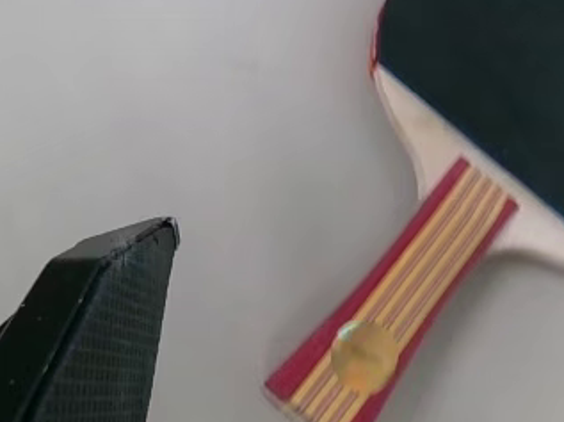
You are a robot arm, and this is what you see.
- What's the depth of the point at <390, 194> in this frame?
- 24.3 cm
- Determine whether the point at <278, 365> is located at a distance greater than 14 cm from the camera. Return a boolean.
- true
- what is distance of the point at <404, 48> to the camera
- 24.7 cm
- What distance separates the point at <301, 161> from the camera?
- 24.0 cm
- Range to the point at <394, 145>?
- 24.8 cm
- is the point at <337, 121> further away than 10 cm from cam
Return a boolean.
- true
